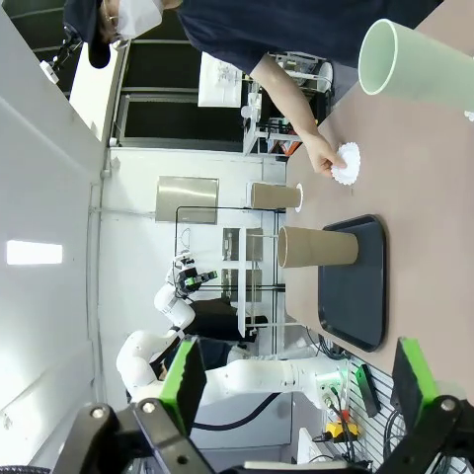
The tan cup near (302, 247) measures 7.0 cm across.
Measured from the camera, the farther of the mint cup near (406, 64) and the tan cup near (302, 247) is the tan cup.
